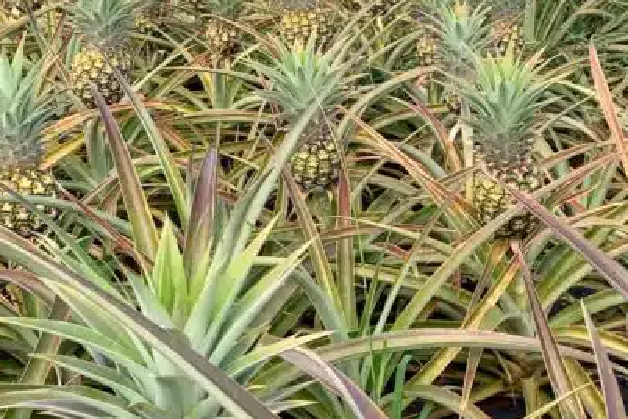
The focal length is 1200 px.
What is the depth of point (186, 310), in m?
0.81
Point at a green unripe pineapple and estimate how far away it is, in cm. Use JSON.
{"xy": [11, 139], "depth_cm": 168.9}
